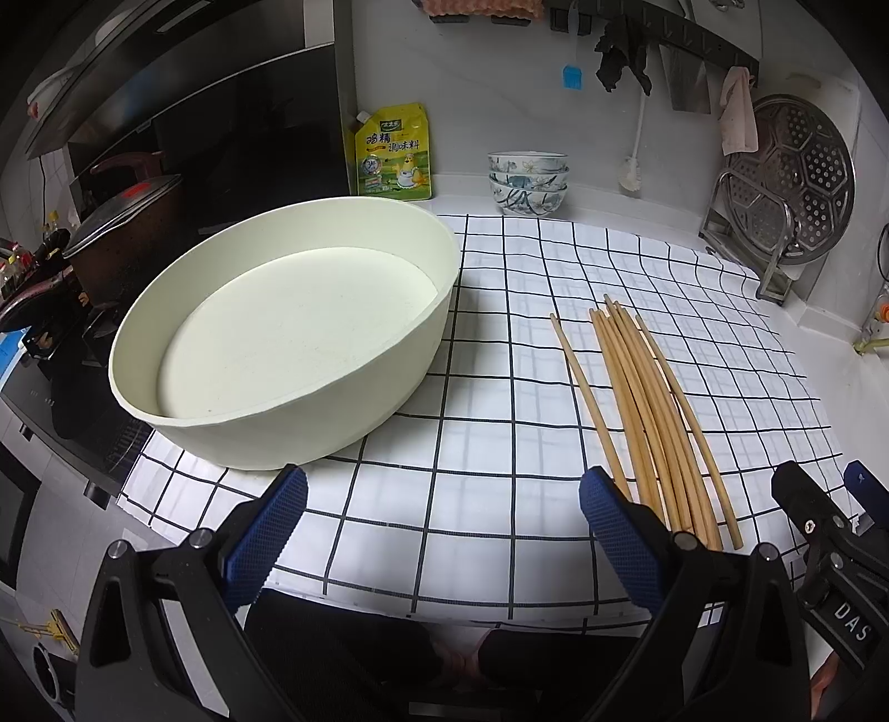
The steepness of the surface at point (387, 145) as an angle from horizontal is 72°.
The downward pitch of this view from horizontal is 45°.
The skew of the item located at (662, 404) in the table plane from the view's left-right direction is 75°.
